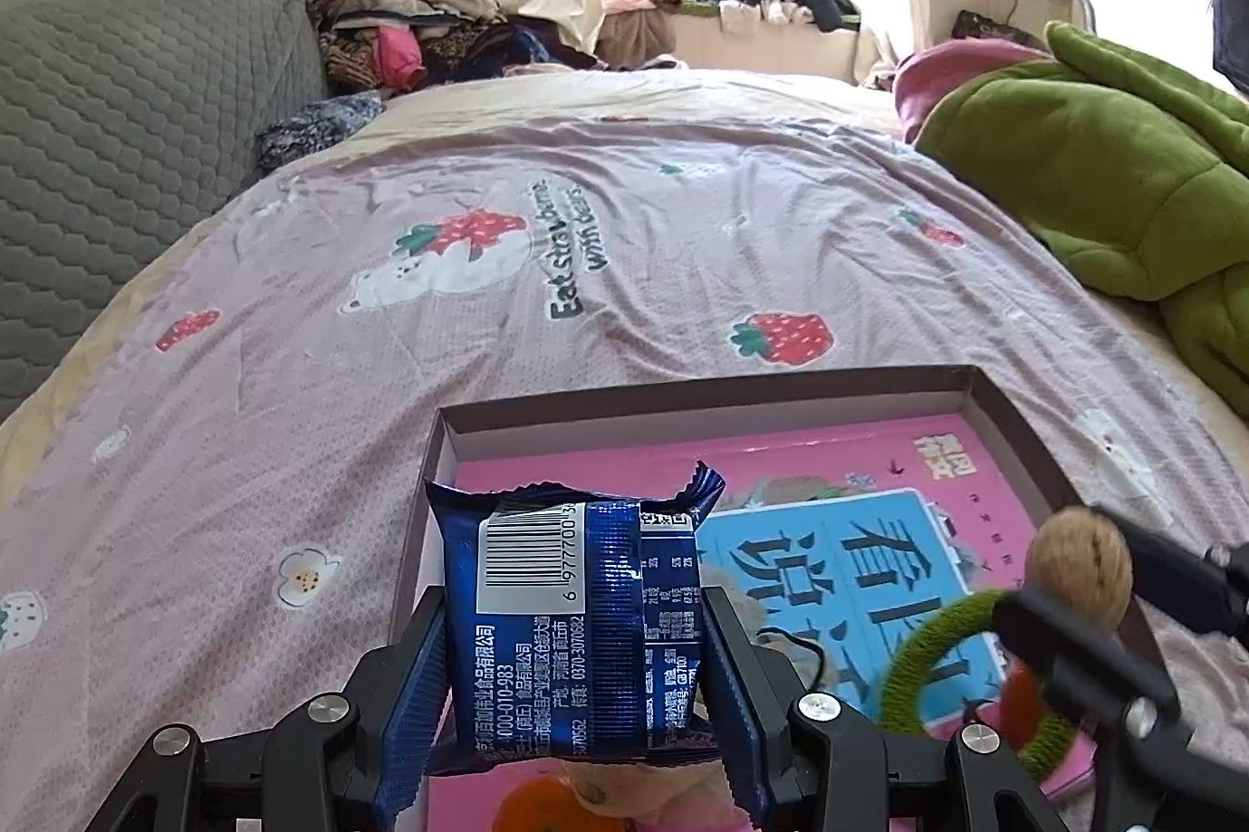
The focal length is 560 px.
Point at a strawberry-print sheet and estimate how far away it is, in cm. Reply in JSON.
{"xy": [198, 551], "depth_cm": 23.8}
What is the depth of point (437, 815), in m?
0.158
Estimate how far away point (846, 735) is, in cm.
6.9
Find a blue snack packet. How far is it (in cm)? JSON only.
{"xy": [576, 620], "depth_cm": 10.3}
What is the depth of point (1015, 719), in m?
0.137
